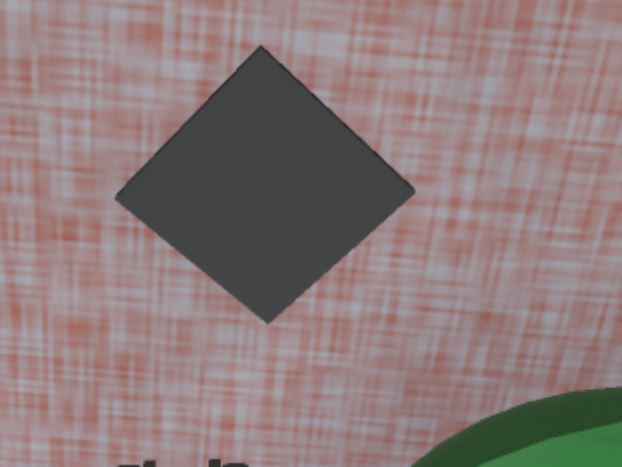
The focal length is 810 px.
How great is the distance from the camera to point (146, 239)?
199mm

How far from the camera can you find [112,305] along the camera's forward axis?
0.680ft

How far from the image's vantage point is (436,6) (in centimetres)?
17.7

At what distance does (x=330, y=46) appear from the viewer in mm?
180

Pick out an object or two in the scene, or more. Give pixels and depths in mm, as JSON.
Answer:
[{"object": "tile", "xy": [265, 187], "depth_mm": 191}]

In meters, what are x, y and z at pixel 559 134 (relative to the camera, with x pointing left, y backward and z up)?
(-0.058, -0.192, 0.023)

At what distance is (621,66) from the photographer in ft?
0.608

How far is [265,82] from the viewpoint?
7.07 inches

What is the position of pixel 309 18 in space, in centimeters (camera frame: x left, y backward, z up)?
(0.0, -17.7, 4.7)

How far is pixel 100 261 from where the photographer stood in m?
0.201

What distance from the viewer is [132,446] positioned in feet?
0.747
